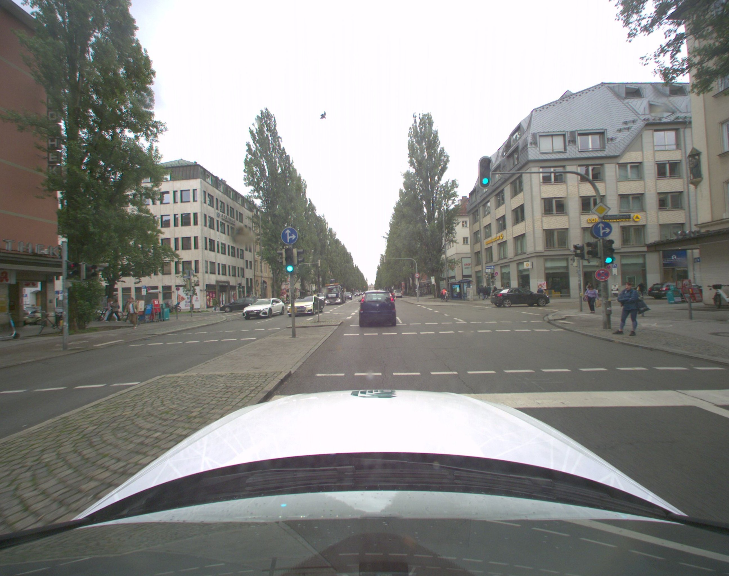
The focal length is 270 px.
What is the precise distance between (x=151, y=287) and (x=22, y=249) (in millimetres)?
26217

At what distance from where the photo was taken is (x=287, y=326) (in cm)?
1406

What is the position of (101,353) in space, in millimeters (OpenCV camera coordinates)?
(-8726, 2145, 8879)

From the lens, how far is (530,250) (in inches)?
1178

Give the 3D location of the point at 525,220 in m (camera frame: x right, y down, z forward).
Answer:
(17.49, -7.26, 30.68)

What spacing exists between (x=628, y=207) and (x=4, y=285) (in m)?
51.0

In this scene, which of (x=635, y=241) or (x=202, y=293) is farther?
(x=202, y=293)

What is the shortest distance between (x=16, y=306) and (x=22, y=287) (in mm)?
1301

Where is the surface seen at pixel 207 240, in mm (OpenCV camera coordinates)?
(-23306, -6434, 39101)

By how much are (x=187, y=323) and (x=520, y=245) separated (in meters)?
34.5

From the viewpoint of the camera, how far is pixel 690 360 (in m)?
5.62

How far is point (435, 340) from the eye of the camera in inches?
341

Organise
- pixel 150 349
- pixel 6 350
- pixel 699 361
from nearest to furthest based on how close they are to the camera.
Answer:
pixel 699 361
pixel 150 349
pixel 6 350

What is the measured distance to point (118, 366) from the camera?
6699 millimetres

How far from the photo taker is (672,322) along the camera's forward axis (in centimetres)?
996

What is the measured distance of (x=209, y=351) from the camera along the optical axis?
26.4ft

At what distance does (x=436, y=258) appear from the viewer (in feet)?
141

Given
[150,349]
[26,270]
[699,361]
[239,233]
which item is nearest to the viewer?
[699,361]

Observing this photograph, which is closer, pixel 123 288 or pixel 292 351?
pixel 292 351

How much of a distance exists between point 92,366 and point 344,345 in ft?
21.0

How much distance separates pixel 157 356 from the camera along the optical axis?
7.73 metres

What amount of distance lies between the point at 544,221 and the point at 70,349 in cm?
3618
